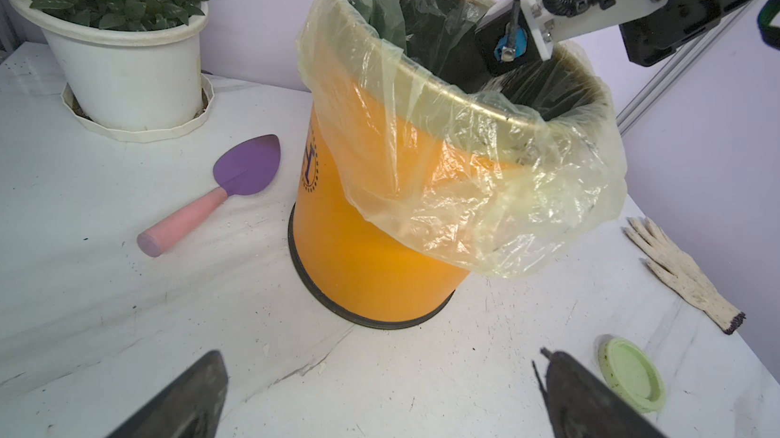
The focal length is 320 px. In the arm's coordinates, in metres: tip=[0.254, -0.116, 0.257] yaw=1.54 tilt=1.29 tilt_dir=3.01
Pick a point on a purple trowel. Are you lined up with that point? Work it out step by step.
Purple trowel: pixel (245, 165)
Where the gripper would land if it went straight down: below the image
Error right in the image ≈ -0.128 m
Error up in the image ≈ 0.290 m
Image right, in the arm's axes = (cos(yaw), sin(yaw)) = (cos(1.54), sin(1.54)) = (0.031, 1.000)
Image up, in the arm's axes = (-sin(yaw), cos(yaw)) = (-1.000, 0.031)
Move = error right · image right + error up · image up = -0.128 · (0.031, 1.000) + 0.290 · (-1.000, 0.031) = (-0.294, -0.119) m
Target = tip + move = (0.254, -0.116) + (-0.294, -0.119) = (-0.040, -0.235) m
Distance to move = √((-0.294)² + (-0.119)²) = 0.317 m
Lined up (within 0.02 m)? 0.317 ≥ 0.02, so no
